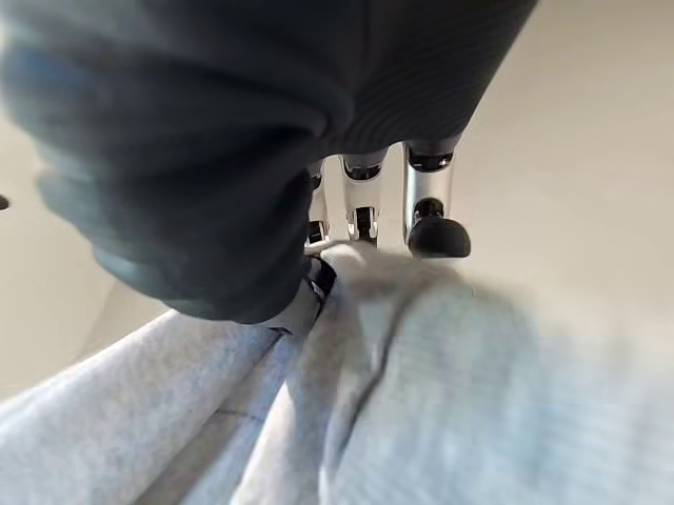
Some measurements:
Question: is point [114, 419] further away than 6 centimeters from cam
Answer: Yes

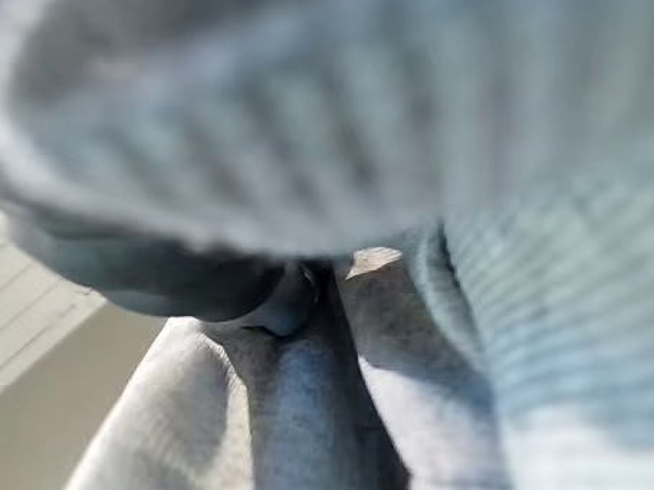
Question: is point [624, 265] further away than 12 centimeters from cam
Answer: No

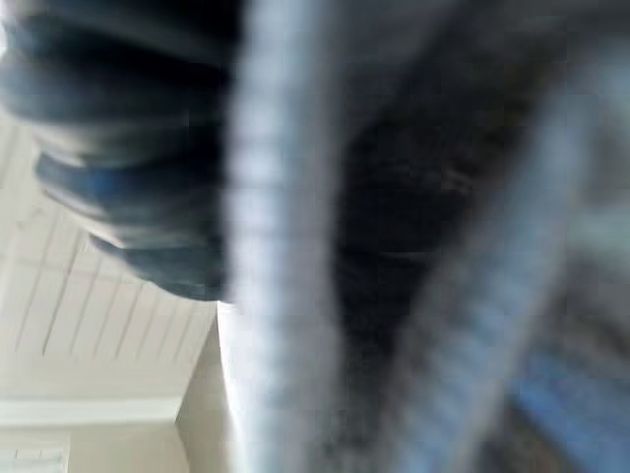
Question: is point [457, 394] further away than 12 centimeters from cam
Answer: No

